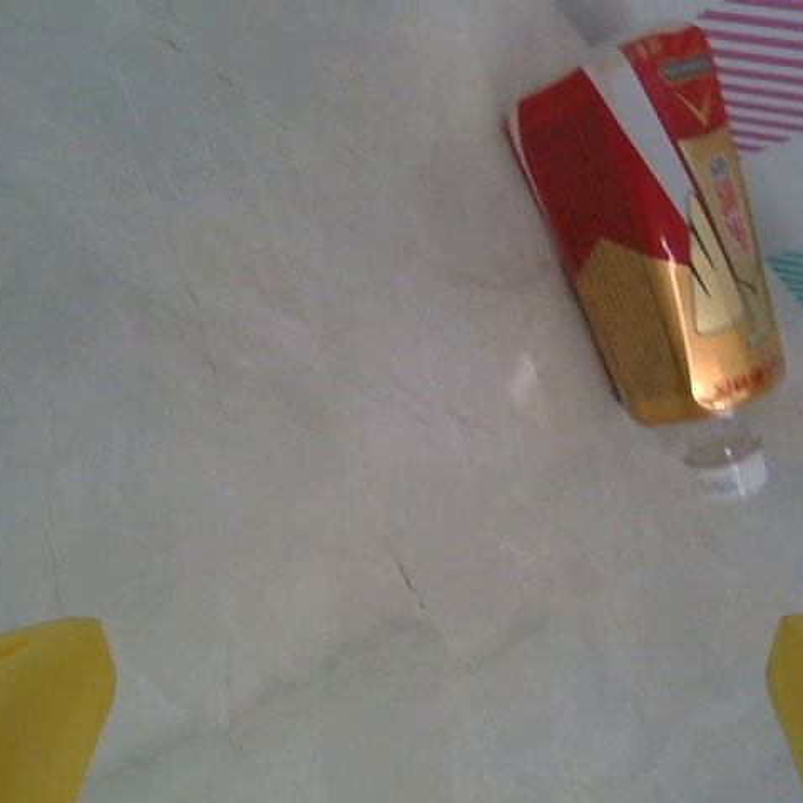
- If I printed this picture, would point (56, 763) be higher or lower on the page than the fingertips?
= lower
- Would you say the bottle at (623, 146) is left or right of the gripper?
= right
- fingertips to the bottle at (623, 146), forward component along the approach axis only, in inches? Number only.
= 6.7
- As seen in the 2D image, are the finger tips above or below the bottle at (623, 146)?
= below
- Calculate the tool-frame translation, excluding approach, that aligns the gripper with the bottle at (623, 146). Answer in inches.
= 2.5 to the right / 2.1 up
